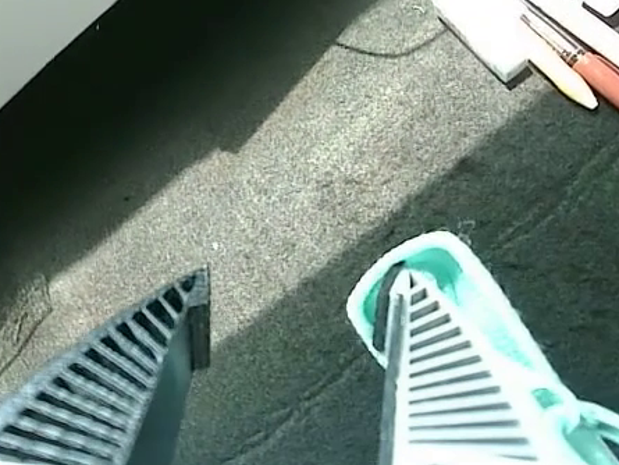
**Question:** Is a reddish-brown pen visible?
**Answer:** Yes.

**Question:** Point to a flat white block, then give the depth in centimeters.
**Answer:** (x=486, y=28), 31.7 cm

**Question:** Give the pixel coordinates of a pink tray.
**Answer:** I'd need a view that shows the pink tray, and this one doesn't.

